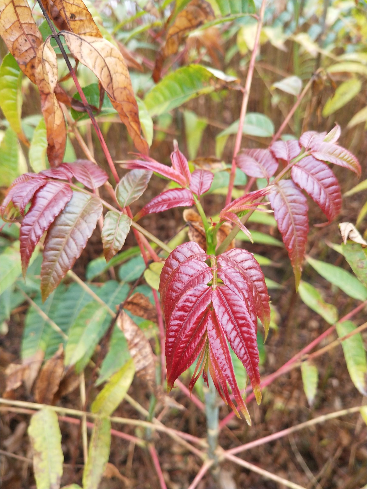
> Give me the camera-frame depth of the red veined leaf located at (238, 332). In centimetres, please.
around 25.8 centimetres
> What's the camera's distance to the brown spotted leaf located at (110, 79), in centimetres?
around 30.3 centimetres
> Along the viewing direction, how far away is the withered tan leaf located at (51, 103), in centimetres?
around 31.3 centimetres
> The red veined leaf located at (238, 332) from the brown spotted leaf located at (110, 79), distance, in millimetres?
around 200 millimetres
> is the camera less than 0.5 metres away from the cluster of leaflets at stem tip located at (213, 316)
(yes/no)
yes
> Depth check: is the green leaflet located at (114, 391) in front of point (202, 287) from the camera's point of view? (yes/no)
no
